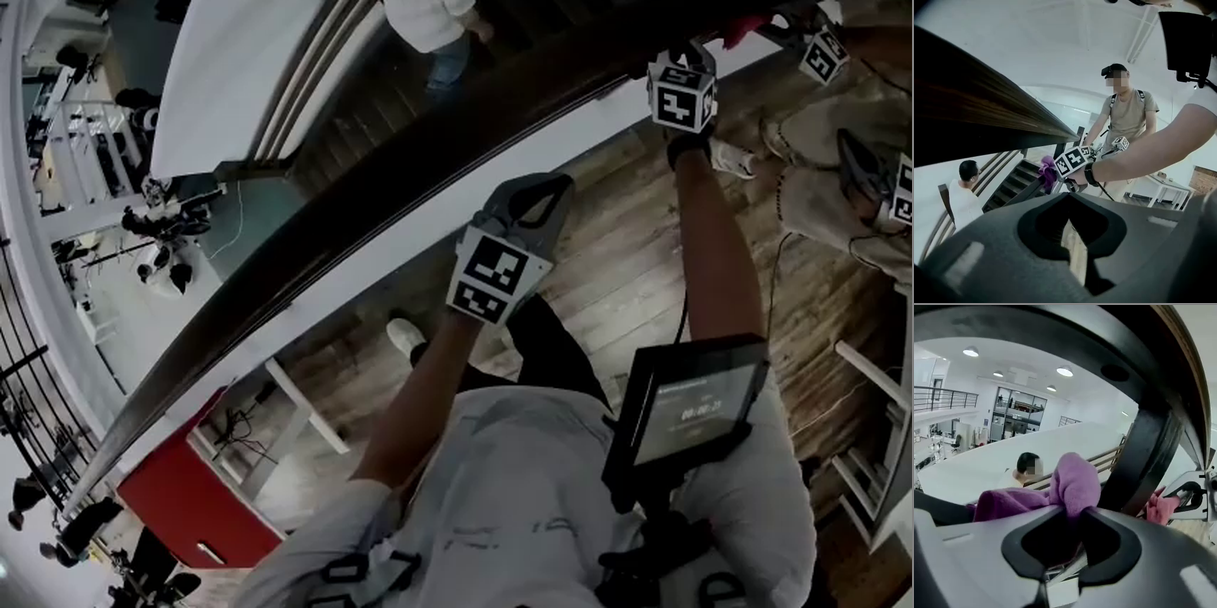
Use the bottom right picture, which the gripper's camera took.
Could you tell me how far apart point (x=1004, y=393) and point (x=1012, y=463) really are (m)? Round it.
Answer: They're about 6.85 m apart.
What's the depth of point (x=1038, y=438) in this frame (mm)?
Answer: Approximately 1529 mm.
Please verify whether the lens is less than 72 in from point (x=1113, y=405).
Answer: no
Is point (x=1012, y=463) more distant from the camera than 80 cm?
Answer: yes
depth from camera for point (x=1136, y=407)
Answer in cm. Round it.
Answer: About 299 cm.
